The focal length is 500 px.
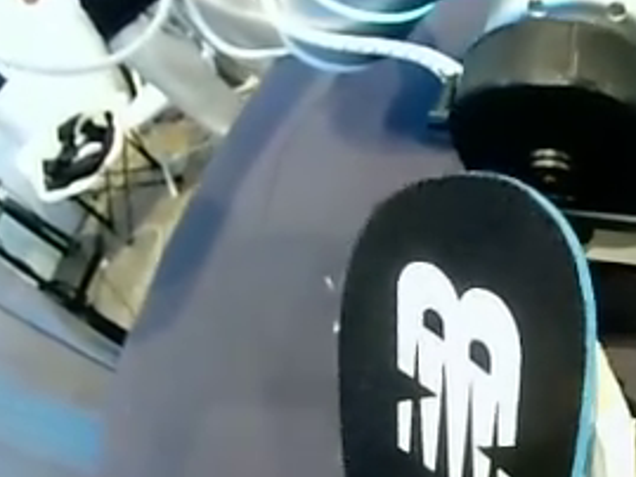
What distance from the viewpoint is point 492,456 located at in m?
0.094

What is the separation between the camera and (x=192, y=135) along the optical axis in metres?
2.366

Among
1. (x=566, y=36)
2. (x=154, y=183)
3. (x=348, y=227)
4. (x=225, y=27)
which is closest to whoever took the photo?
(x=566, y=36)

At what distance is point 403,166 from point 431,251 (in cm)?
23.5

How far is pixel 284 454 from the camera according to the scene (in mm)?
252

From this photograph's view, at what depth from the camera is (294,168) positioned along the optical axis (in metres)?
0.395

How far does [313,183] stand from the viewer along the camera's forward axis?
371 millimetres

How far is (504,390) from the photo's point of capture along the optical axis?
0.095 m

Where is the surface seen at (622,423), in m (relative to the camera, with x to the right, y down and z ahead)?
(0.076, 0.046, 0.102)

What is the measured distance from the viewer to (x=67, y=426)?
597 millimetres

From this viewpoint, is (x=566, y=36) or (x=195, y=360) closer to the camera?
(x=566, y=36)

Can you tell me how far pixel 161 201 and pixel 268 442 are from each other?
2121mm

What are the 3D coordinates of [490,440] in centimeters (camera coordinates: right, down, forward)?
(3.6, 4.3, 9.5)

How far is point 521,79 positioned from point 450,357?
0.254 ft

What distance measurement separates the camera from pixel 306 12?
0.977ft

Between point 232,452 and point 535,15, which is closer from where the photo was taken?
point 535,15

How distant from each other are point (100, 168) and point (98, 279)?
517 mm

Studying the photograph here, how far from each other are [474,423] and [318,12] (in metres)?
0.268

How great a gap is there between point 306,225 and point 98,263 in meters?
2.229

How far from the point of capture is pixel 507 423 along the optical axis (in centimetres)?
9.4

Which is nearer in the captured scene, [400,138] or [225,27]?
[400,138]

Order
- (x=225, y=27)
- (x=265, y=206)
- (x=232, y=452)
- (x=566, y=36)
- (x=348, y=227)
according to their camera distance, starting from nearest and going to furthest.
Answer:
(x=566, y=36)
(x=232, y=452)
(x=348, y=227)
(x=265, y=206)
(x=225, y=27)

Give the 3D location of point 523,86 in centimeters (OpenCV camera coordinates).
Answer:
(5.2, -4.3, 12.2)
